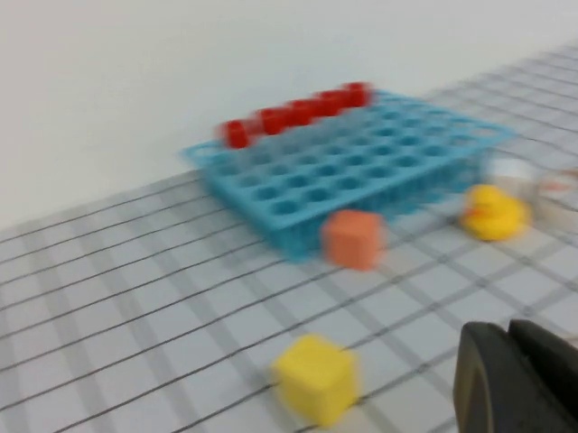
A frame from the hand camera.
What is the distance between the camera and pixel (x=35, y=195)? 56.6 cm
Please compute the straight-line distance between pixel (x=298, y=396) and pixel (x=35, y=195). 38.7 cm
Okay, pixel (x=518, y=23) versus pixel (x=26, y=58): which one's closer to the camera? pixel (x=26, y=58)
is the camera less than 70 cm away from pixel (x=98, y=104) yes
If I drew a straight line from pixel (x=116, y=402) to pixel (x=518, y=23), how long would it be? 82.9 cm
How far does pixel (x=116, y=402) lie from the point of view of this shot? 35.1 cm
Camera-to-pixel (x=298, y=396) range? 31.5 cm
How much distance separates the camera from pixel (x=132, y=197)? 60.7 cm
